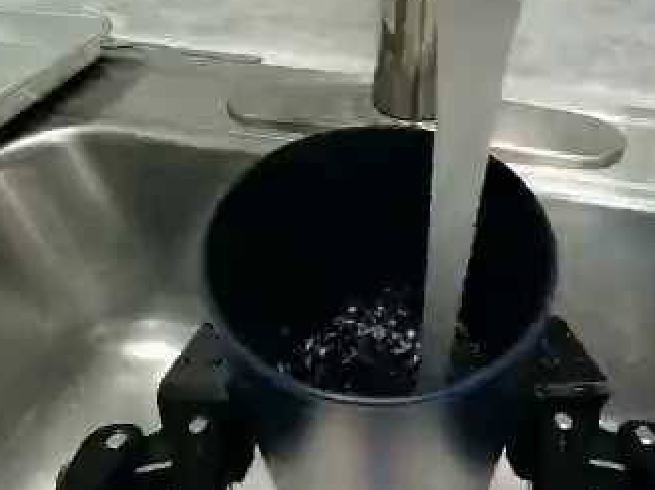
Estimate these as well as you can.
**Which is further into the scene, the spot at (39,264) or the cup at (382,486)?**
The spot at (39,264) is further.

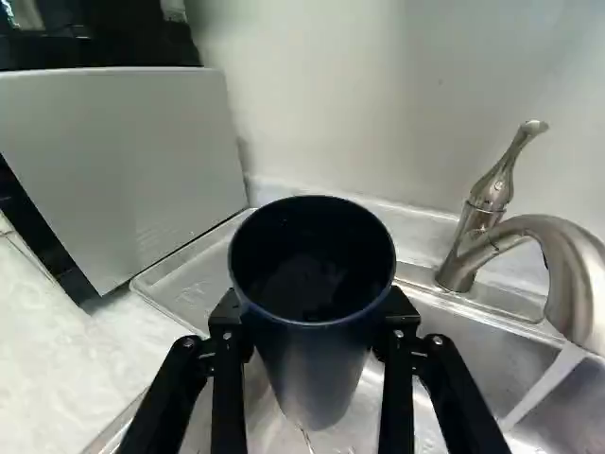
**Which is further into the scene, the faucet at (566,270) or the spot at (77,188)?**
The spot at (77,188) is further.

